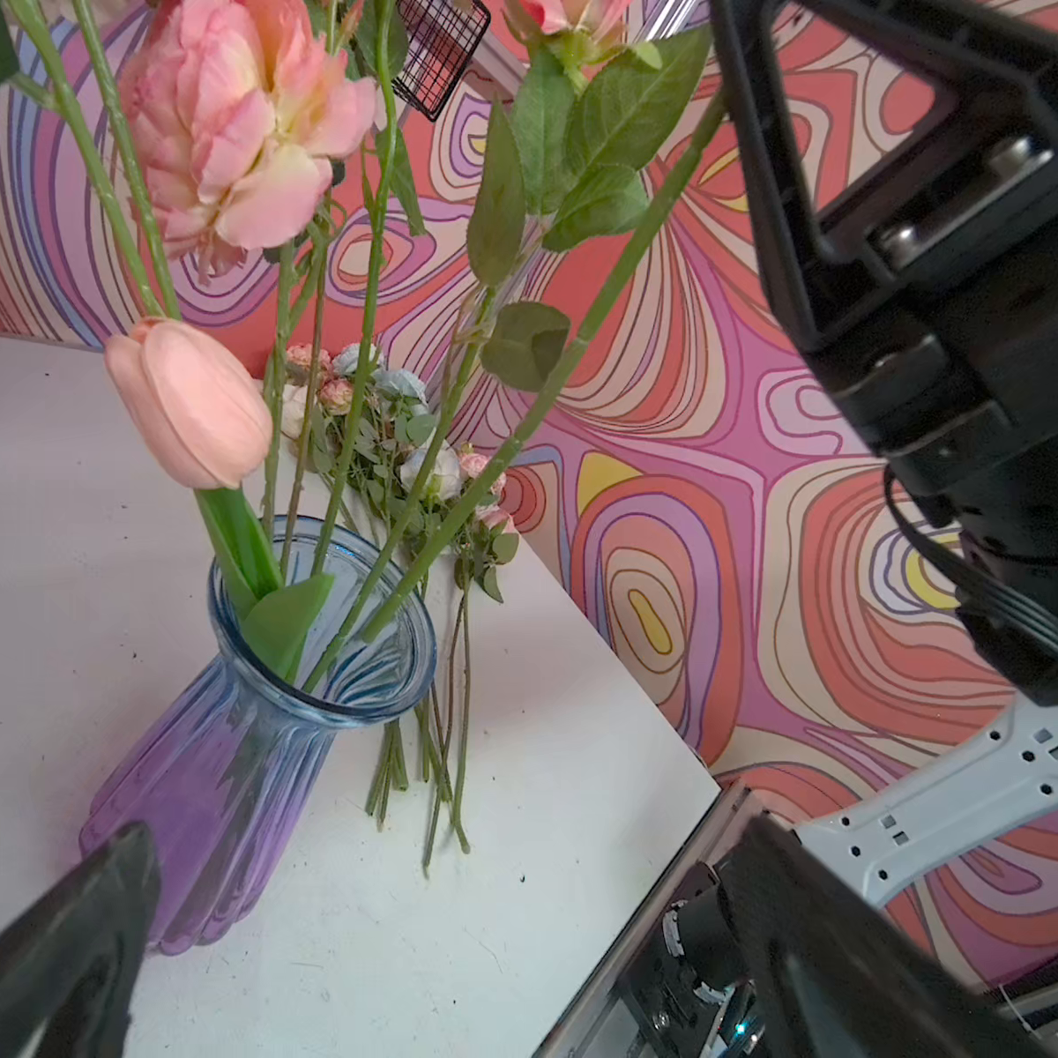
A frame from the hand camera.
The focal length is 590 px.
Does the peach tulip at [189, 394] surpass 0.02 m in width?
yes
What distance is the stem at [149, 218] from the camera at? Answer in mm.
170 mm
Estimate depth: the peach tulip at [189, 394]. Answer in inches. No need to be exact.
6 in
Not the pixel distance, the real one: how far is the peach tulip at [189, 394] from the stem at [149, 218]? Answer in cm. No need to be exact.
6 cm
